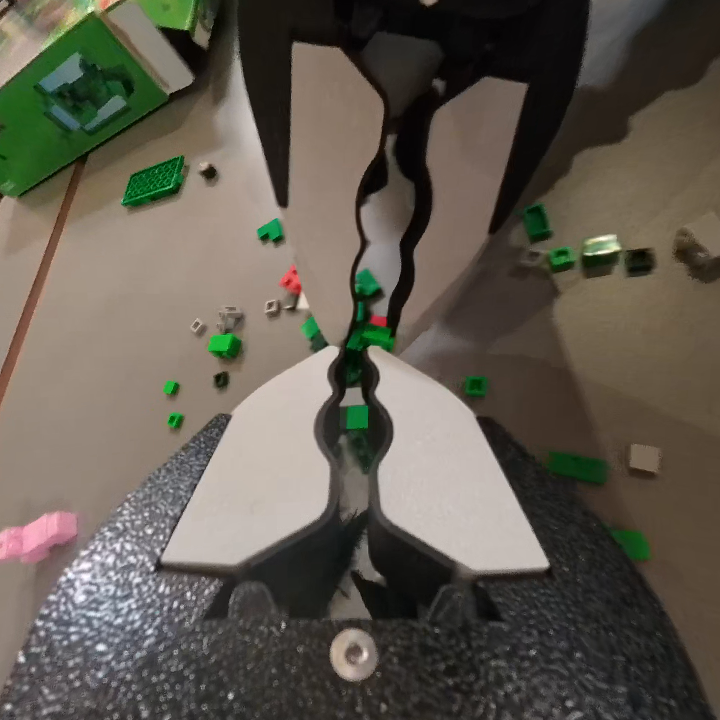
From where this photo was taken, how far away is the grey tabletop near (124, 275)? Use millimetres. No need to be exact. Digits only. 308
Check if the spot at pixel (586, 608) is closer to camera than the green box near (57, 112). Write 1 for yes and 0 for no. 1
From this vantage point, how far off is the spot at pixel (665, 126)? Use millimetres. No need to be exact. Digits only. 169
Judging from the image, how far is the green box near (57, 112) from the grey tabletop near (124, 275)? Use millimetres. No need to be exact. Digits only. 211
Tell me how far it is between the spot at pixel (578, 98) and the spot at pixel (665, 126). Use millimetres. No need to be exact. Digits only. 41
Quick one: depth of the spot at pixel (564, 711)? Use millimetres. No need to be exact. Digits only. 44
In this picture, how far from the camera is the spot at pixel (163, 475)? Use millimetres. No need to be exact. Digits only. 77
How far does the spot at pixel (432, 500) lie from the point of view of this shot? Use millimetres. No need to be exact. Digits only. 74
